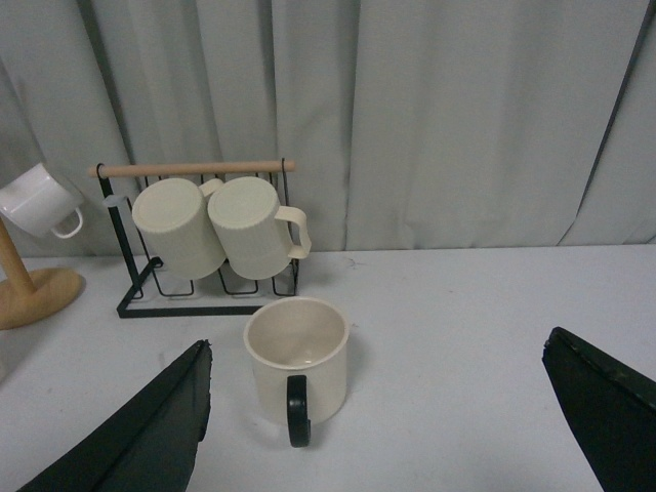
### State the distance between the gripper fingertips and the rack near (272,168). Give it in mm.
The straight-line distance between the gripper tips and the rack is 403 millimeters.

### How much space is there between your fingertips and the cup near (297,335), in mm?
From the end effector fingertips to the cup near (297,335) it is 333 millimeters.

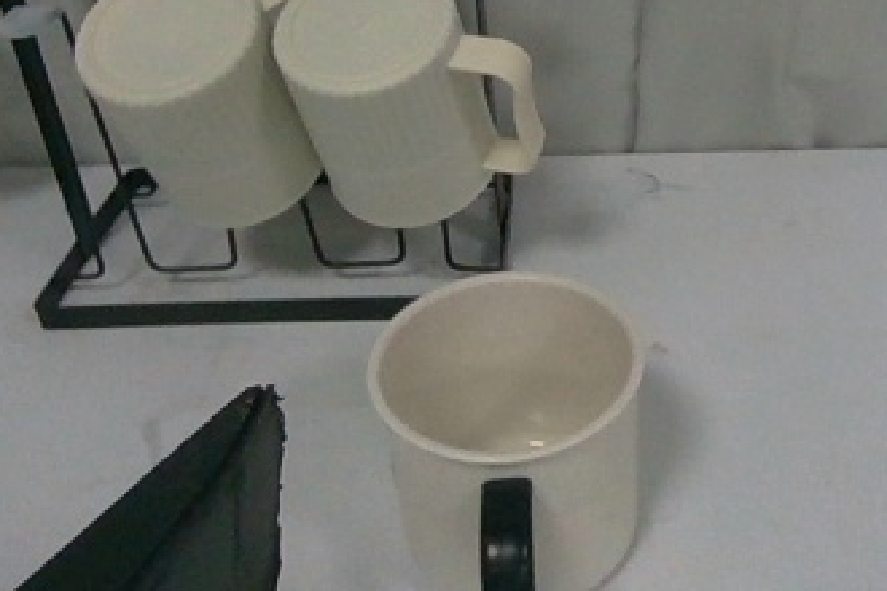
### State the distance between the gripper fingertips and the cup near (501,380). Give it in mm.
The straight-line distance between the gripper tips and the cup near (501,380) is 336 millimeters.

